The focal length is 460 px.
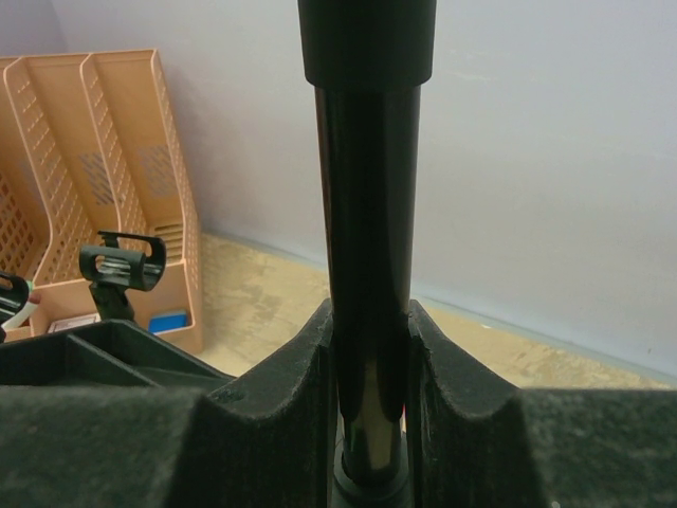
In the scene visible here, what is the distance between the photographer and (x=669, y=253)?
0.44 m

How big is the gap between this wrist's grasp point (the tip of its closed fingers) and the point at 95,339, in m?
0.11

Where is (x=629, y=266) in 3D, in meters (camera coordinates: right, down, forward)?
(0.313, 0.013, 0.467)

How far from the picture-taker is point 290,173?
2.167ft

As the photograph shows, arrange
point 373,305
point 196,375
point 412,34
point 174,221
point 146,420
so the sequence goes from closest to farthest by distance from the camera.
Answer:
point 146,420, point 412,34, point 373,305, point 196,375, point 174,221

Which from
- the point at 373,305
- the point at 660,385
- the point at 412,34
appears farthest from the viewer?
the point at 660,385

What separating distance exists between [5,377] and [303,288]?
0.50 meters

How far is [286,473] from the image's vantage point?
0.203ft

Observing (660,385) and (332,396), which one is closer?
(332,396)

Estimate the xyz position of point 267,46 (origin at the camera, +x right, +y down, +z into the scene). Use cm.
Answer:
(-8.8, -25.8, 58.3)

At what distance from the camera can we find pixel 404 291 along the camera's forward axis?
103mm

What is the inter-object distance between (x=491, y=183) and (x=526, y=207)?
48 mm

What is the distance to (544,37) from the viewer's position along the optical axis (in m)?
0.42

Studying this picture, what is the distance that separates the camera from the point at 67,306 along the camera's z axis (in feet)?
1.77

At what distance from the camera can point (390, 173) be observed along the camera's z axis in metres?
0.08

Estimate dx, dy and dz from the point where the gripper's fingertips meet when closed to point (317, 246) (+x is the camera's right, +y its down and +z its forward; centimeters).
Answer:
(-4.1, -2.9, 54.7)

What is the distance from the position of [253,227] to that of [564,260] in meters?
0.47

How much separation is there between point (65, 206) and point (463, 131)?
54.5 centimetres

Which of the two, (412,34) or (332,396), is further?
(332,396)

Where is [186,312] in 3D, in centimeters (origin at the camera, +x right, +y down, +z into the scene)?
(-18.5, 7.2, 58.0)

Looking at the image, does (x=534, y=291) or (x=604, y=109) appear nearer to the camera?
(x=604, y=109)

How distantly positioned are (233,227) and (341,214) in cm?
71.2

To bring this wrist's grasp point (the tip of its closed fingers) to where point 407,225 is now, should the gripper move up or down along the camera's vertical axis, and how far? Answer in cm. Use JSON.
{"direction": "up", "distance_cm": 2.3}

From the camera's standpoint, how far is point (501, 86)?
45.7 centimetres

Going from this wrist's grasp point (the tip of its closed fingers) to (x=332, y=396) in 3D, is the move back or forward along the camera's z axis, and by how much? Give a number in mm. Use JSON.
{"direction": "back", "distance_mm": 31}

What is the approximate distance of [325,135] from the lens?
0.270 feet

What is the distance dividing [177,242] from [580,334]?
1.937 ft
